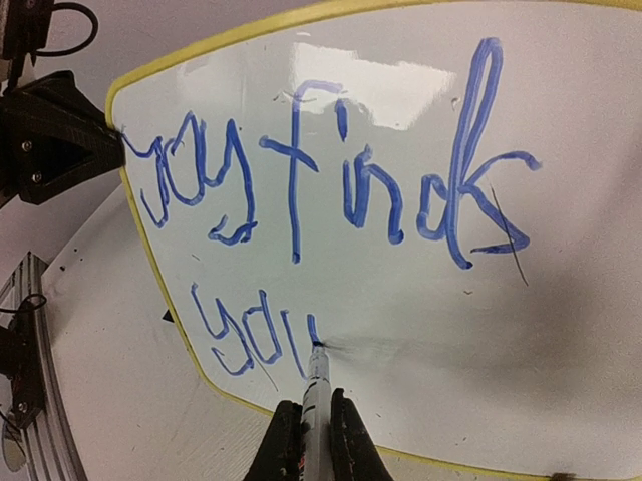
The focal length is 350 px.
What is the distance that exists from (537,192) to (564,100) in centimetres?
2.7

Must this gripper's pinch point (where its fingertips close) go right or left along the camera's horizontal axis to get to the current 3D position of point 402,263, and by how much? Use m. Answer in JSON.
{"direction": "right", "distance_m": 0.028}

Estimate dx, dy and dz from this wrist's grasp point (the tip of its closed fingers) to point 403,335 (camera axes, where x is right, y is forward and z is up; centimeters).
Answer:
(3.3, 3.5, 1.5)

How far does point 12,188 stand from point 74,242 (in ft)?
1.20

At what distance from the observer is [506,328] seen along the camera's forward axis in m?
0.11

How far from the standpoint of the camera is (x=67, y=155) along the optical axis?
0.537 ft

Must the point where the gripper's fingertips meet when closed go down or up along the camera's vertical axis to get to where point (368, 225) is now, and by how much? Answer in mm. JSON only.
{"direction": "up", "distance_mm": 57}

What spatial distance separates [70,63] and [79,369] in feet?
1.37

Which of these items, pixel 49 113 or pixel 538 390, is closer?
pixel 538 390

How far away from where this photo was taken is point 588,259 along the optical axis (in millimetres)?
82

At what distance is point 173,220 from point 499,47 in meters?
0.15

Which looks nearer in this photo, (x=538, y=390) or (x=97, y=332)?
(x=538, y=390)

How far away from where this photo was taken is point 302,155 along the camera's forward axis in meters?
0.11

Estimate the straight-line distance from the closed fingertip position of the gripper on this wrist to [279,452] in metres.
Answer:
0.03

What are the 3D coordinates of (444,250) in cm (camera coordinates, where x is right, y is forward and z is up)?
(4.2, 10.5, -0.2)

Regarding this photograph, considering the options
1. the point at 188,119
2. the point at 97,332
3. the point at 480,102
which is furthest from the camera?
the point at 97,332

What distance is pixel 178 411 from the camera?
0.831ft

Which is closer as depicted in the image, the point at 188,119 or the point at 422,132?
the point at 422,132

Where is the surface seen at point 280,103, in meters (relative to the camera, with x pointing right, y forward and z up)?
(-0.011, 0.108, 0.046)

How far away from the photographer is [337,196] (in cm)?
11.5

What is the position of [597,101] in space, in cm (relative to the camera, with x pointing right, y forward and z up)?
(7.4, 6.4, 3.7)

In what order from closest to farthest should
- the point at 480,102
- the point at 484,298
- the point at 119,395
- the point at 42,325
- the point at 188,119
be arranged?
the point at 480,102
the point at 484,298
the point at 188,119
the point at 119,395
the point at 42,325

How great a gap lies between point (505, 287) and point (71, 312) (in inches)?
18.77

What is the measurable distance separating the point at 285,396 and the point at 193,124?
15.5cm

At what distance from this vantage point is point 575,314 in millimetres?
91

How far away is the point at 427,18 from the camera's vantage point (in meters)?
0.08

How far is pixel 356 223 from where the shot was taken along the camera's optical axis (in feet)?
0.38
